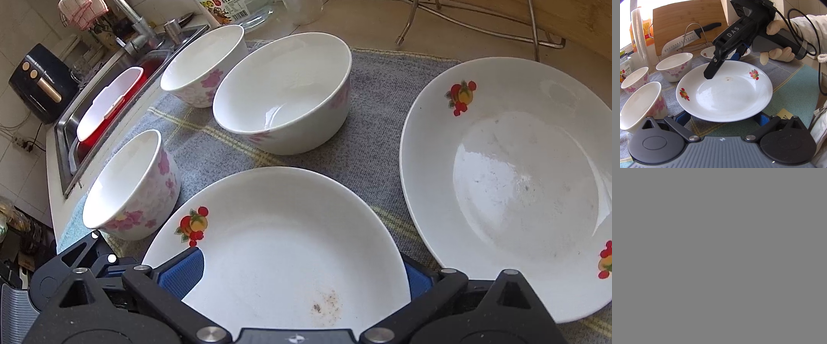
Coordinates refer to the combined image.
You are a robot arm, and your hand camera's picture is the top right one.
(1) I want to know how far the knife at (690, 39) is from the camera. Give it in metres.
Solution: The knife at (690, 39) sits 0.354 metres from the camera.
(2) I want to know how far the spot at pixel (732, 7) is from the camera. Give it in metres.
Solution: The spot at pixel (732, 7) sits 0.451 metres from the camera.
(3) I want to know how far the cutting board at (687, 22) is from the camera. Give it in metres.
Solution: The cutting board at (687, 22) sits 0.334 metres from the camera.
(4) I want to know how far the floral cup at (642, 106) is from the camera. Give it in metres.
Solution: The floral cup at (642, 106) sits 0.137 metres from the camera.
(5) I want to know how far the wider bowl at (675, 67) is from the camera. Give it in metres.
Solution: The wider bowl at (675, 67) sits 0.198 metres from the camera.
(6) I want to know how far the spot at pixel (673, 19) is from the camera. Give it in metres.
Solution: The spot at pixel (673, 19) sits 0.305 metres from the camera.
